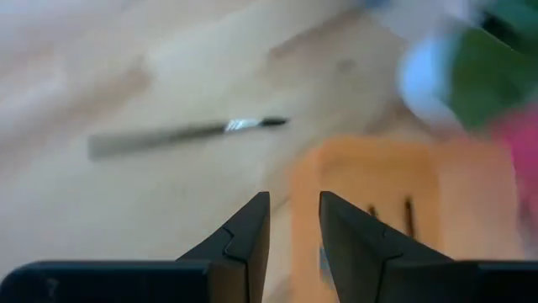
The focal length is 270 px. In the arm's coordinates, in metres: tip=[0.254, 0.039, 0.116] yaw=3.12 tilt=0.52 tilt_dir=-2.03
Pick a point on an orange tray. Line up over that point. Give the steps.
Orange tray: at (452, 176)
Where the gripper would land: (247, 193)
Offset right in the image ≈ 0.221 m
Offset up in the image ≈ 0.017 m
Image right, in the arm's axes = (cos(yaw), sin(yaw)) = (cos(3.12), sin(3.12)) = (-1.000, 0.022)
Image up, in the arm's axes = (-sin(yaw), cos(yaw)) = (-0.022, -1.000)
Move = offset right × image right + offset up × image up = 0.221 × (-1.000, 0.022) + 0.017 × (-0.022, -1.000) = (-0.221, -0.012) m
Goal = tip + move = (0.254, 0.039) + (-0.221, -0.012) = (0.033, 0.027) m
Distance to move = √((-0.221)² + (-0.012)²) = 0.221 m
Lined up before moving (within 0.02 m)? 0.221 ≥ 0.02, so no
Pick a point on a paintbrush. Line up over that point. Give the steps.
Paintbrush: at (107, 146)
Where the gripper would land: (247, 193)
Offset right in the image ≈ -0.113 m
Offset up in the image ≈ 0.038 m
Image right, in the arm's axes = (cos(yaw), sin(yaw)) = (cos(3.12), sin(3.12)) = (-1.000, 0.022)
Image up, in the arm's axes = (-sin(yaw), cos(yaw)) = (-0.022, -1.000)
Move = offset right × image right + offset up × image up = -0.113 × (-1.000, 0.022) + 0.038 × (-0.022, -1.000) = (0.112, -0.040) m
Goal = tip + move = (0.254, 0.039) + (0.112, -0.040) = (0.366, -0.001) m
Distance to move = √(0.112² + (-0.040)²) = 0.119 m
Lined up before moving (within 0.02 m)? 0.119 ≥ 0.02, so no
